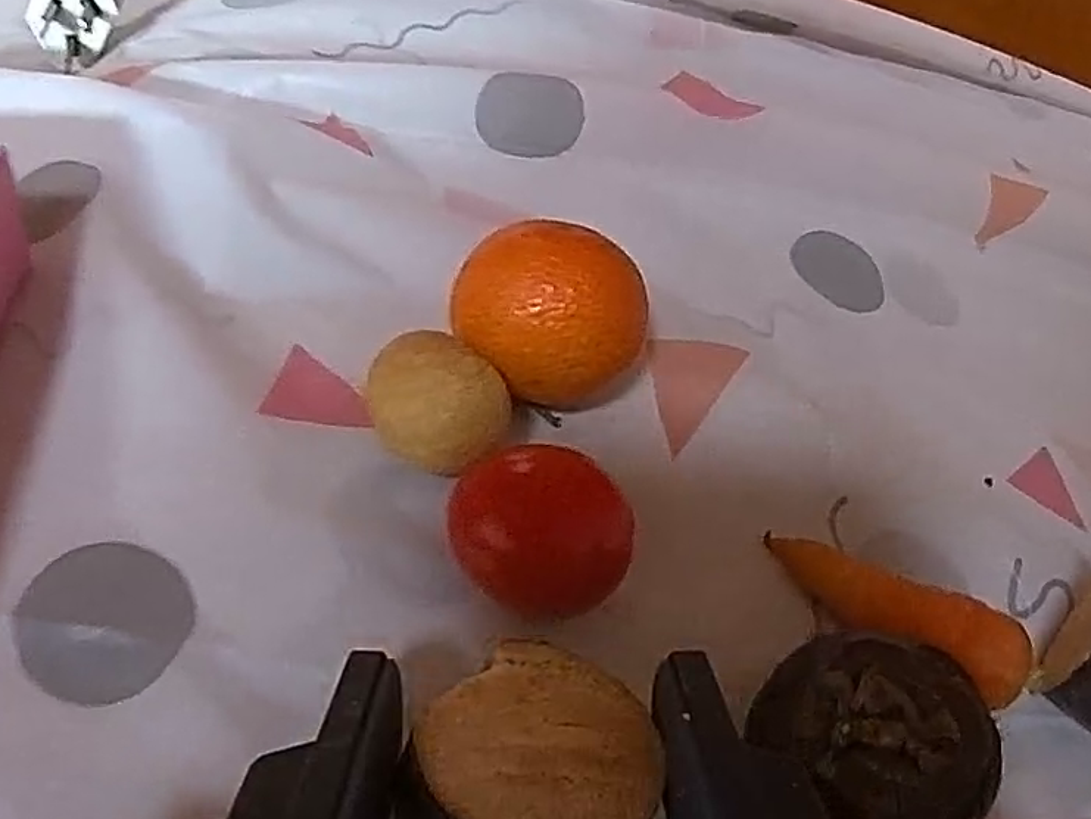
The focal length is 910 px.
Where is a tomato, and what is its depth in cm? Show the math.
Location: (539, 526)
Edge pixels: (486, 456), (598, 606)
Size in pixels = sqrt((598 - 486)^2 + (606 - 456)^2) = 187 px
Real size: about 3.0 cm
Depth = focal length * real size / size in pixels = 910 * 3.0 / 187 = 14.6 cm
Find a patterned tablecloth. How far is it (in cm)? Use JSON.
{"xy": [898, 174], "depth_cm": 26.2}
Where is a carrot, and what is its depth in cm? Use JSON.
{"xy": [910, 610], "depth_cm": 15.4}
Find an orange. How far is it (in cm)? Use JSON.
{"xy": [552, 308], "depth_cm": 16.8}
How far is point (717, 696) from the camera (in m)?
0.107
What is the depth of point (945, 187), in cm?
26.3
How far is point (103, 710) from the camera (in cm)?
12.1
